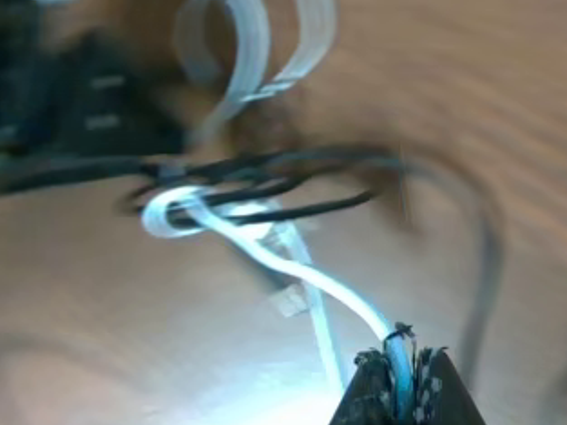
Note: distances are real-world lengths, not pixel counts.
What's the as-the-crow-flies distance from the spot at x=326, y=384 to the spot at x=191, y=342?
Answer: 8.7 cm
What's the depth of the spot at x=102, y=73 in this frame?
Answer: 29.6 cm
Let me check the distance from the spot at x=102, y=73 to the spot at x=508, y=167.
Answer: 21.1 cm
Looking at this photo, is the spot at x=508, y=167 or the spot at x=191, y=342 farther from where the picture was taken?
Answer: the spot at x=191, y=342
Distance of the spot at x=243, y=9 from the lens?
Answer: 38.0 cm
